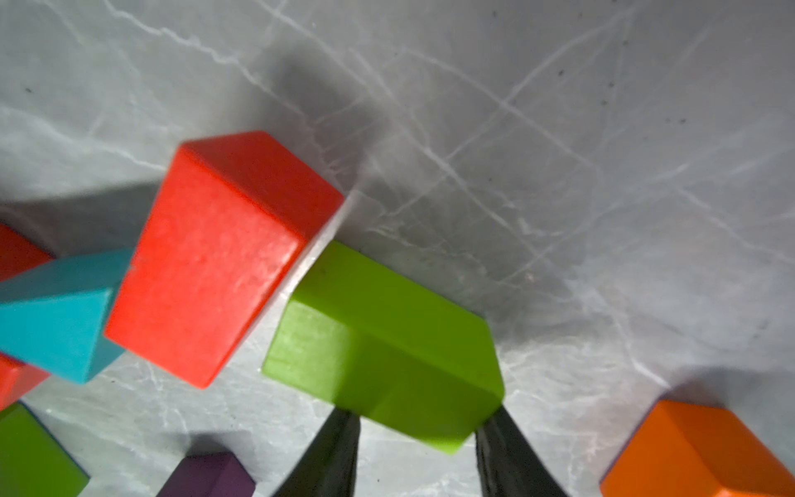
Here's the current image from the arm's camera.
1. Roughly how long would you say the green block at (377, 346) is?
around 6 centimetres
2. Which has the larger distance to the camera, the green block at (377, 346) or the orange block at (694, 452)?
the orange block
